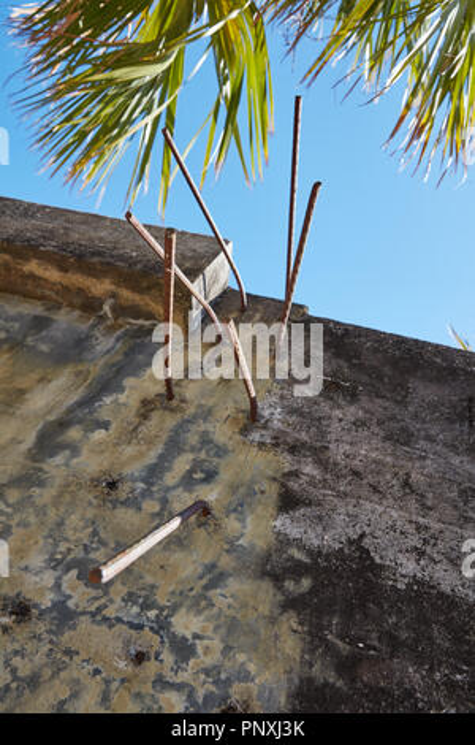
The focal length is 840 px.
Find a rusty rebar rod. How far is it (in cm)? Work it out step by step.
Position in the image: (293, 186)
Edge pixels: (285, 298), (298, 95)
Size in pixels = sqrt((298 - 285)**2 + (298 - 95)**2) = 203 px
Real size ~ 45.0 cm
Depth = focal length * real size / size in pixels = 840 * 45.0 / 203 = 186.2 cm
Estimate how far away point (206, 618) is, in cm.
141.8
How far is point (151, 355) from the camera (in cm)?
190.3
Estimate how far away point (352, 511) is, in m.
1.581
